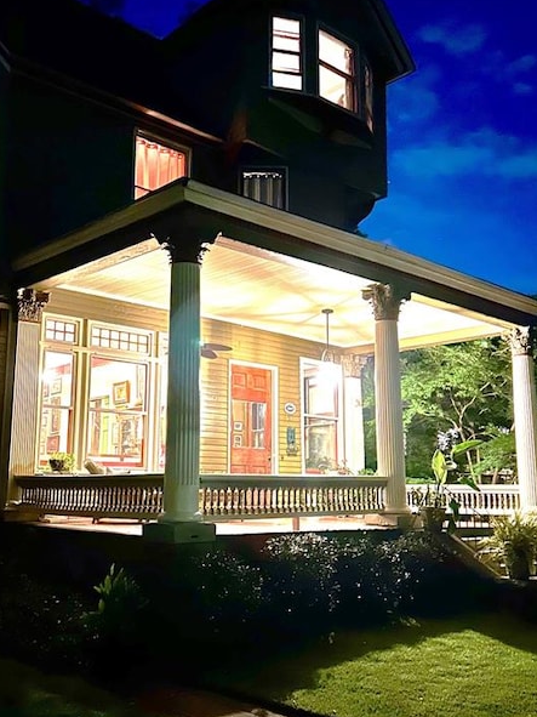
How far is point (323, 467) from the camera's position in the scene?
15710 mm

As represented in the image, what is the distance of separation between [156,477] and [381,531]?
3.30 meters

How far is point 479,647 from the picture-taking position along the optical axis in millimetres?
7833

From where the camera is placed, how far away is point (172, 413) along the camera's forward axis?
842 centimetres

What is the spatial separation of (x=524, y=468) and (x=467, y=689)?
701 cm

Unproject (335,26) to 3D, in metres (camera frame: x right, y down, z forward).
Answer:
(1.36, -6.77, 15.55)

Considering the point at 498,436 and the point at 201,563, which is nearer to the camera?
the point at 201,563

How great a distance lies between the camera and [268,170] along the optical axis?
49.0ft

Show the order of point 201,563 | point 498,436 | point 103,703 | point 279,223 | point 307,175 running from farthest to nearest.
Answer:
point 498,436 → point 307,175 → point 279,223 → point 201,563 → point 103,703

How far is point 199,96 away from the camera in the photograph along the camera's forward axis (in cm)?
1573

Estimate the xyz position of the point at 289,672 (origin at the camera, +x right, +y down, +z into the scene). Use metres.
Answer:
(0.19, 2.84, 6.87)

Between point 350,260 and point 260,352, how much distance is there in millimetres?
4629

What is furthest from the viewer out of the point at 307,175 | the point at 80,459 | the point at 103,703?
the point at 307,175

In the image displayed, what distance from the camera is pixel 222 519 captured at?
876 cm

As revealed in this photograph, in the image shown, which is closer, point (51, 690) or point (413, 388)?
point (51, 690)

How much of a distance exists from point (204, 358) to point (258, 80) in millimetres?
5419

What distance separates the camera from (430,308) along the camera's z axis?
41.8 ft

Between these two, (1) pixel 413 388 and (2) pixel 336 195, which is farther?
(1) pixel 413 388

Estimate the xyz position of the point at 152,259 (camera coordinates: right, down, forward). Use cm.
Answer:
(-162, -138, 1056)

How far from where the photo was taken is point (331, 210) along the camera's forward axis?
1573cm

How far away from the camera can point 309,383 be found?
16179mm

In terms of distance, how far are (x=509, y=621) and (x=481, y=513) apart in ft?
14.5

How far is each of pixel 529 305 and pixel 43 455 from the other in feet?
28.8
